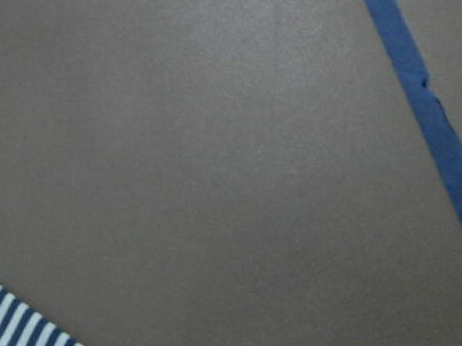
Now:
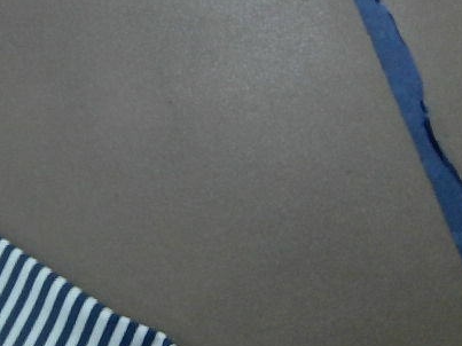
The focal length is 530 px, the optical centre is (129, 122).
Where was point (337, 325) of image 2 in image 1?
out of view
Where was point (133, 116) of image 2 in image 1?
[179, 197]
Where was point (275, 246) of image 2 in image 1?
[327, 338]
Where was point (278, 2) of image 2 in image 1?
[322, 85]
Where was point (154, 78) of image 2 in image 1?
[199, 159]
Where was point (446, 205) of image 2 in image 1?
out of view
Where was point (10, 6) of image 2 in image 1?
[53, 81]
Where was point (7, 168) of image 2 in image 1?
[52, 248]
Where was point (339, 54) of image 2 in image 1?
[387, 139]
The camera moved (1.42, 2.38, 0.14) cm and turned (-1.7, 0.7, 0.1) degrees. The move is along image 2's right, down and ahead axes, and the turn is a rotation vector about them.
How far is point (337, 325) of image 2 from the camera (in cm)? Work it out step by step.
In image 1: out of view, so can't triangulate
Estimated depth ≈ 16.0 cm
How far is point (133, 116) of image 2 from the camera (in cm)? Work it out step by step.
In image 1: (179, 197)
Lens distortion: small
Corrected for the turn = (179, 197) rotated by (1.7, -0.7, -0.1) degrees = (172, 181)
Disparity in y = 181 − 116 = 65 px
Pixels from centre = 181 − 122 = 59 px
Depth = (focal length × move down − pixels from centre × move ahead) ÷ disparity = (530 × 2.38 − 59 × 0.14) ÷ 65 = (1261.4 − 8.26) ÷ 65 = 1253.14 ÷ 65 = 19.3 cm
